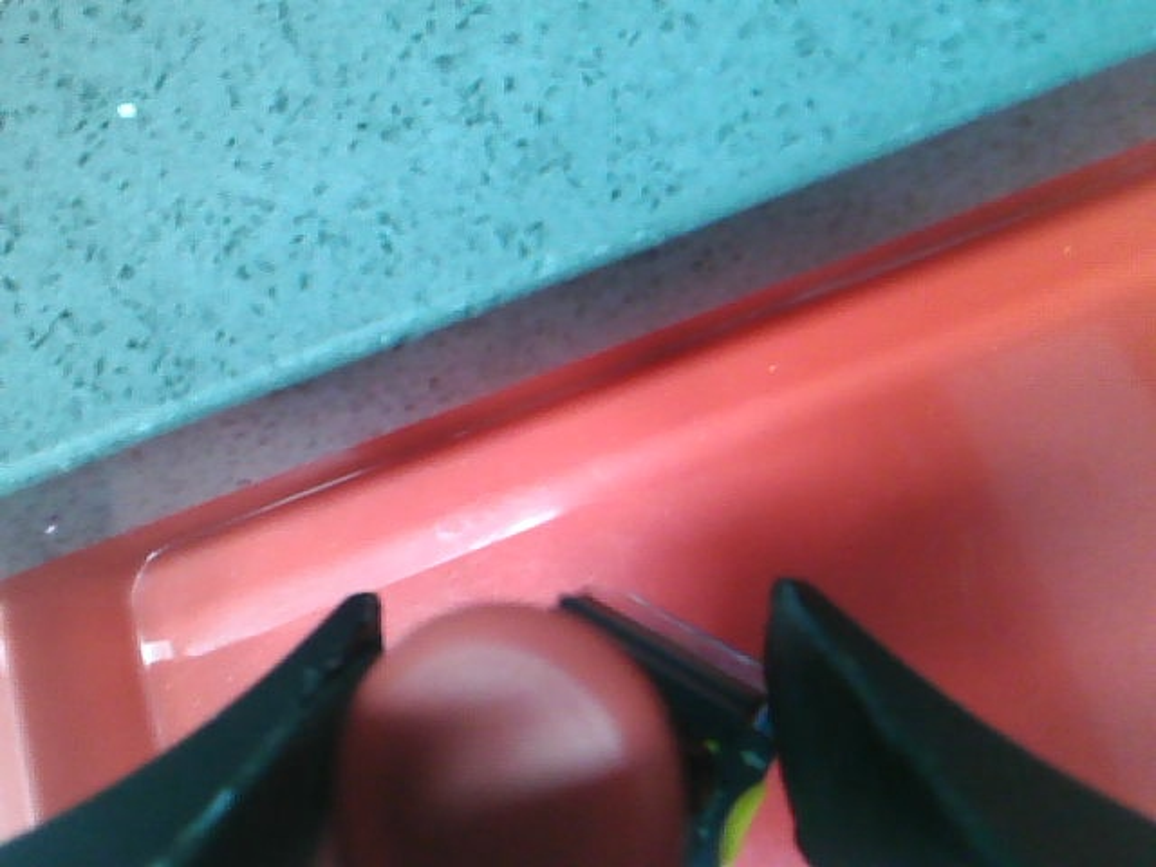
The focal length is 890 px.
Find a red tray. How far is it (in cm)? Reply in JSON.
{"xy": [904, 416], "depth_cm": 20.3}
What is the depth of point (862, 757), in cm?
8.1
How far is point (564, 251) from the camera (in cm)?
12.5
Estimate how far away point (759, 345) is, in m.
0.211
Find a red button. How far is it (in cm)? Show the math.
Pixel: (515, 732)
Opposite edges: (345, 735), (674, 735)
Size in pixels = 674 − 345 = 329 px
Physical size ≈ 3.5 cm
Distance from the camera = focal length × physical size ÷ size in pixels = 890 × 3.5 ÷ 329 = 9.5 cm
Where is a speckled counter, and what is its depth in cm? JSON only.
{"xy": [363, 181], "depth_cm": 13.2}
